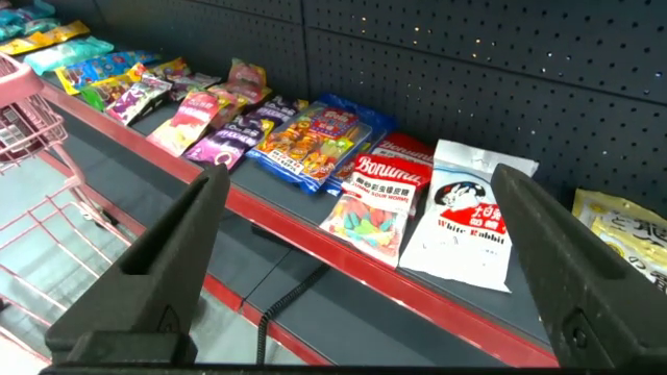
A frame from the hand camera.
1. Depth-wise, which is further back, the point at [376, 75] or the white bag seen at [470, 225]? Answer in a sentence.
Comparing the white bag seen at [470, 225] and the point at [376, 75], the more distant object is the point at [376, 75].
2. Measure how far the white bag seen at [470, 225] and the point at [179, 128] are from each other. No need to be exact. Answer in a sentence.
The estimated distance from the point at [179, 128] to the white bag seen at [470, 225] is 57cm.
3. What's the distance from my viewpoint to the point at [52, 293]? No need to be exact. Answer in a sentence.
The estimated depth of the point at [52, 293] from the camera is 96cm.
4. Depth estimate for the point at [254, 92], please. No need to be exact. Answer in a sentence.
The point at [254, 92] lies at roughly 79cm from the camera.
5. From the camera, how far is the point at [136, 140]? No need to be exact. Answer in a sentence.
From the lens, the point at [136, 140] is about 71cm away.
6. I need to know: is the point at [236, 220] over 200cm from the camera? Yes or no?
No.
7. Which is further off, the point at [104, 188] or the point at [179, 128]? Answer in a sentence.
For the point at [104, 188] versus the point at [179, 128], the deeper object is the point at [104, 188].
